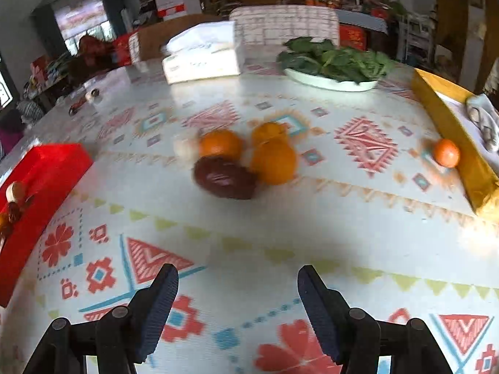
Considering the gripper fingers open to 0.02 metres, is the orange @ (273, 164) too wide to fit between them? Yes
In relation to the white tissue box @ (211, 60), is the red tray @ (49, 167) right or left in the image? Left
As the frame is displayed, does the white tissue box @ (211, 60) sit down or up from the red tray @ (49, 167)? Up
The white tissue box @ (211, 60) is fixed. To meet it, should the orange @ (273, 164) go farther from the camera or closer to the camera? Reply with one of those two words. Farther
